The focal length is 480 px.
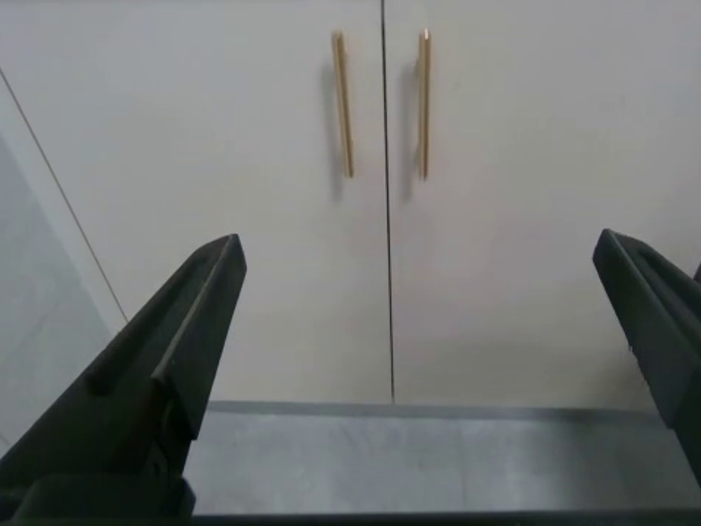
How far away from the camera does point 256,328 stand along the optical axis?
2.239 feet

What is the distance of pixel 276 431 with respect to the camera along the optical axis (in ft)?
2.887

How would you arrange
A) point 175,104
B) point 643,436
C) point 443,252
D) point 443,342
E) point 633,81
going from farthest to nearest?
point 643,436, point 443,342, point 443,252, point 175,104, point 633,81

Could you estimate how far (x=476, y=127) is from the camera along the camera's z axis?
474mm

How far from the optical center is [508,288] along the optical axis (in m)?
0.600

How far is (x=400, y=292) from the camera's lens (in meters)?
0.623

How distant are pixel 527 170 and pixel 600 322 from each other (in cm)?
26.1

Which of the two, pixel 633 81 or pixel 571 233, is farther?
pixel 571 233

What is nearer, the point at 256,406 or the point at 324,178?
the point at 324,178

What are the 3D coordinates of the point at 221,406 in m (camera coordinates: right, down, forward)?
(-0.232, 0.259, 0.883)

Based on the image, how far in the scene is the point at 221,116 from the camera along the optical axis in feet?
1.615

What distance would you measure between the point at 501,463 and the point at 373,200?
1.768 feet

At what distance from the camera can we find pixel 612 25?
15.82 inches

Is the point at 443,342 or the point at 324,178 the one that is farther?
the point at 443,342

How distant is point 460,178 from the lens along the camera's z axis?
0.511 meters

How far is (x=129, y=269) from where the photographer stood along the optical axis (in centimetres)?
63.3

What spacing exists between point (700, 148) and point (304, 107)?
39.9 cm

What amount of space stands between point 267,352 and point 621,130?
1.755 ft

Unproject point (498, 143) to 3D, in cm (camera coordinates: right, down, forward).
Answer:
(15.1, -12.1, 48.1)

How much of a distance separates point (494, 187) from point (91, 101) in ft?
1.376

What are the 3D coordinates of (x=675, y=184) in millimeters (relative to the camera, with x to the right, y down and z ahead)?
(346, -83, 487)

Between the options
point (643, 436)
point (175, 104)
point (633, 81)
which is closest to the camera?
point (633, 81)

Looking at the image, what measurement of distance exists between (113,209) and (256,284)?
0.184 meters
